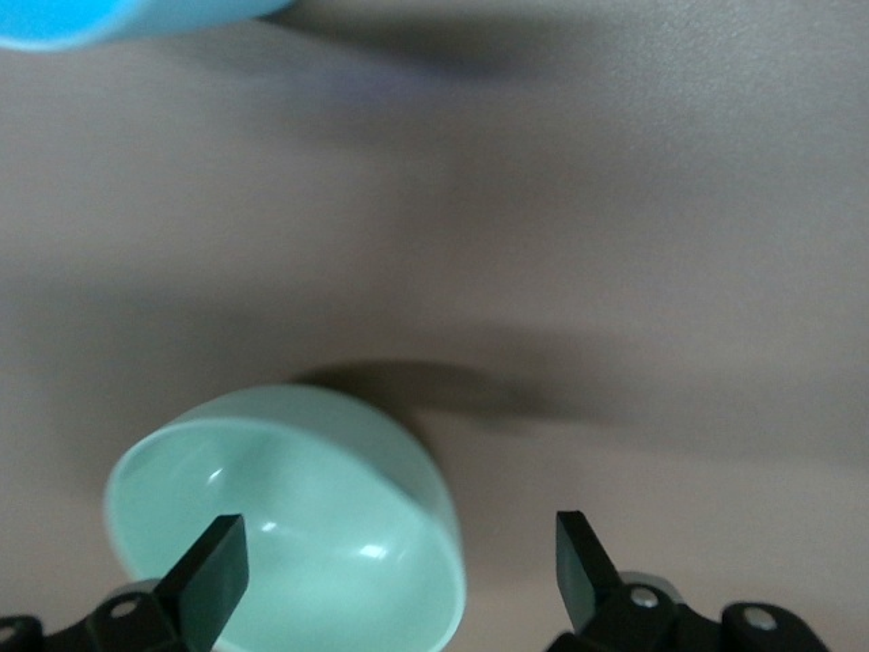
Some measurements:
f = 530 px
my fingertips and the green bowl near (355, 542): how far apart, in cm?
8.4 cm

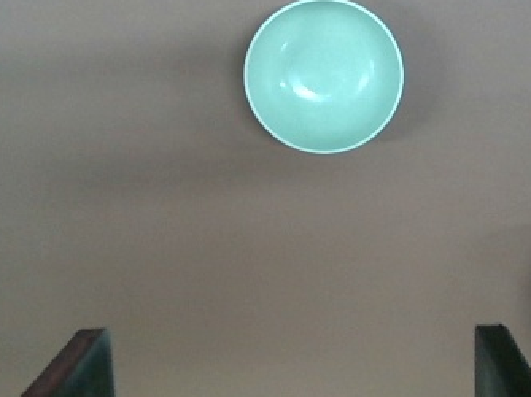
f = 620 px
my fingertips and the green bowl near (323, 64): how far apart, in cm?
40.8 cm

